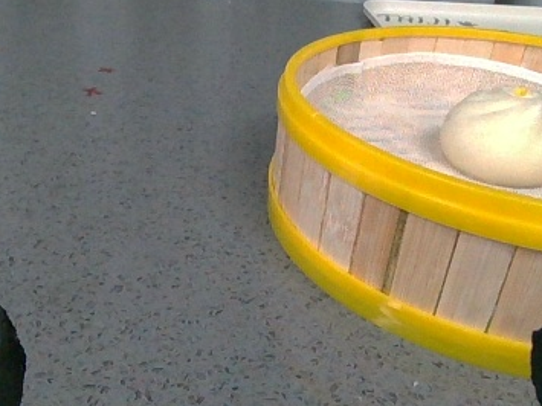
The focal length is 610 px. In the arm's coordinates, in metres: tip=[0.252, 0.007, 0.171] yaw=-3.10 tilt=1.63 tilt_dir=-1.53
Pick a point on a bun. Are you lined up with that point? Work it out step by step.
Bun: pixel (509, 138)
Where the gripper would land if it went straight down: below the image
Offset right in the image ≈ 0.118 m
Offset up in the image ≈ 0.170 m
Image right, in the arm's axes = (cos(yaw), sin(yaw)) = (cos(-3.10), sin(-3.10)) = (-0.999, -0.042)
Image up, in the arm's axes = (-sin(yaw), cos(yaw)) = (0.042, -0.999)
Move = offset right × image right + offset up × image up = 0.118 × (-0.999, -0.042) + 0.170 × (0.042, -0.999) = (-0.111, -0.175) m
New position = tip + move = (0.252, 0.007) + (-0.111, -0.175) = (0.141, -0.168) m
Distance to move = √((-0.111)² + (-0.175)²) = 0.207 m
Lined up (within 0.02 m)? 0.207 ≥ 0.02, so no
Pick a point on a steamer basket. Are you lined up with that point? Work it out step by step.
Steamer basket: pixel (463, 260)
Where the gripper would land if it went straight down: below the image
Offset right in the image ≈ 0.073 m
Offset up in the image ≈ 0.092 m
Image right, in the arm's axes = (cos(yaw), sin(yaw)) = (cos(-3.10), sin(-3.10)) = (-0.999, -0.042)
Image up, in the arm's axes = (-sin(yaw), cos(yaw)) = (0.042, -0.999)
Move = offset right × image right + offset up × image up = 0.073 × (-0.999, -0.042) + 0.092 × (0.042, -0.999) = (-0.069, -0.095) m
New position = tip + move = (0.252, 0.007) + (-0.069, -0.095) = (0.183, -0.088) m
Distance to move = √((-0.069)² + (-0.095)²) = 0.117 m
Lined up (within 0.02 m)? 0.117 ≥ 0.02, so no
